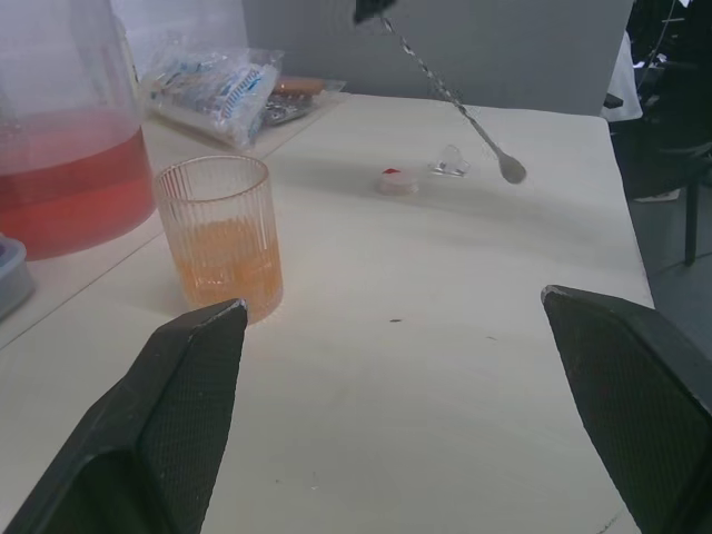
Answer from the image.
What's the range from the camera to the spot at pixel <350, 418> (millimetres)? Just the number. 230
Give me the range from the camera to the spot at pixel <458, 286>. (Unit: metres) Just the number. 0.319
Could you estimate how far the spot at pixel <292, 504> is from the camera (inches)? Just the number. 7.6
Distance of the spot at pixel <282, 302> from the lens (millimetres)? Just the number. 313
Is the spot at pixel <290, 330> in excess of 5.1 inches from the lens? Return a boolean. True
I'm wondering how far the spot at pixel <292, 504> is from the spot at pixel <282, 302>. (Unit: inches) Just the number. 5.7
